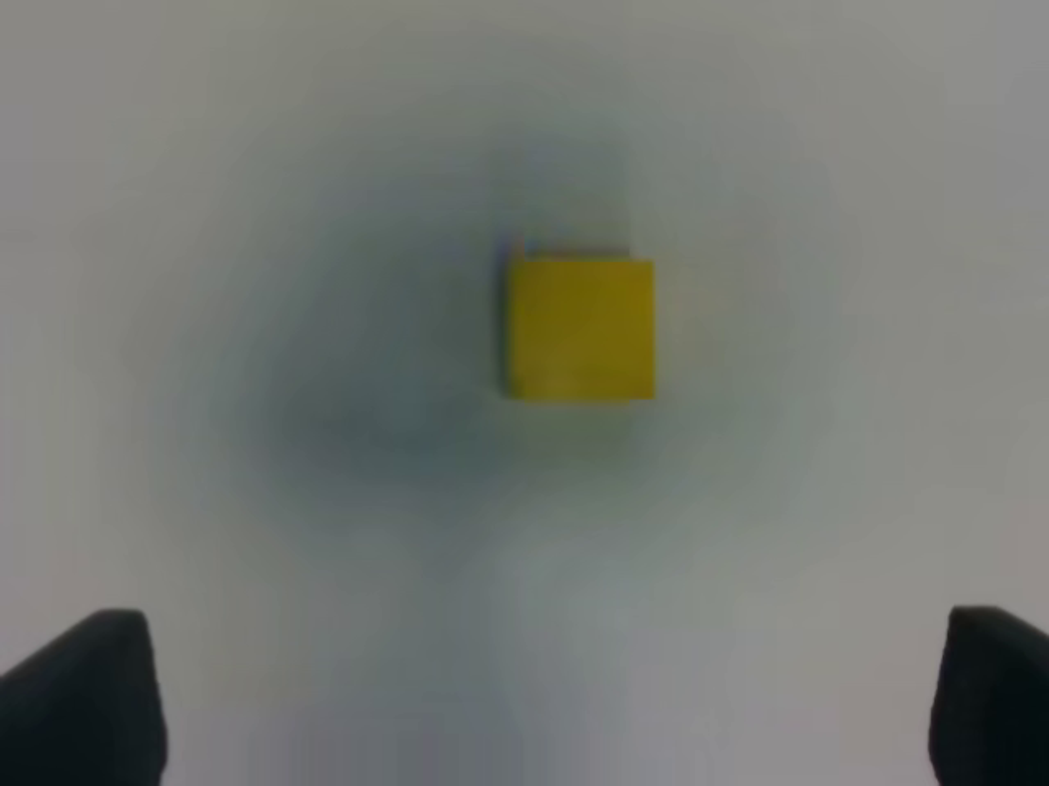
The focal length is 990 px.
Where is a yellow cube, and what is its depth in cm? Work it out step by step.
Location: (581, 310)
Opposite edges: (508, 329), (653, 329)
Apparent size = 653 - 508 = 145 px
Actual size ≈ 4.2 cm
Distance from the camera = focal length * actual size / apparent size = 990 * 4.2 / 145 = 28.7 cm
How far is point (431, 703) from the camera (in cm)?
31.8
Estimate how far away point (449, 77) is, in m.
0.322
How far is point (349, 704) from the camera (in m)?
0.318
